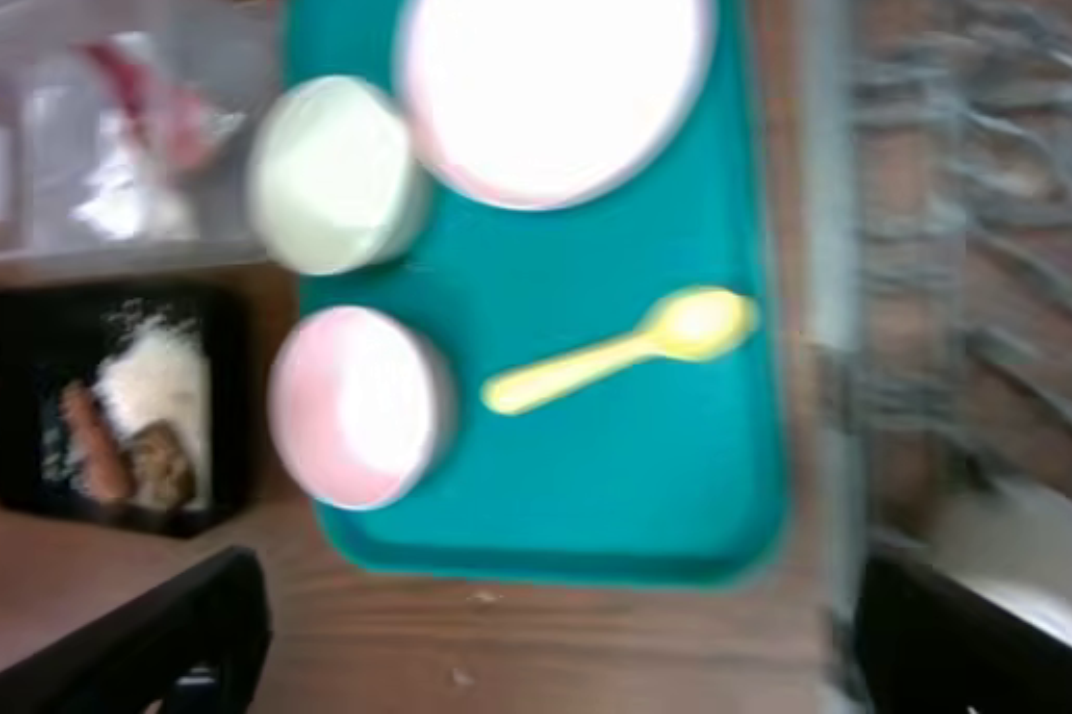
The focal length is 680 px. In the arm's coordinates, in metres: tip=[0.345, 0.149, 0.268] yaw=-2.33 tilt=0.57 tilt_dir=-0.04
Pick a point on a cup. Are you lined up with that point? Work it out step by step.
Cup: pixel (1027, 569)
Going straight down, the gripper lands at: (769, 403)
Gap right in the image ≈ 0.092 m
Gap up in the image ≈ -0.041 m
Image right, in the arm's axes = (cos(yaw), sin(yaw)) = (cos(-2.33), sin(-2.33)) = (-0.688, -0.725)
Image up, in the arm's axes = (-sin(yaw), cos(yaw)) = (0.725, -0.688)
Move = gap right × image right + gap up × image up = 0.092 × (-0.688, -0.725) + (-0.041) × (0.725, -0.688) = (-0.093, -0.038) m
Goal = tip + move = (0.345, 0.149) + (-0.093, -0.038) = (0.252, 0.111) m
Distance to move = √((-0.093)² + (-0.038)²) = 0.100 m
Lined up (within 0.02 m)? 0.100 ≥ 0.02, so no
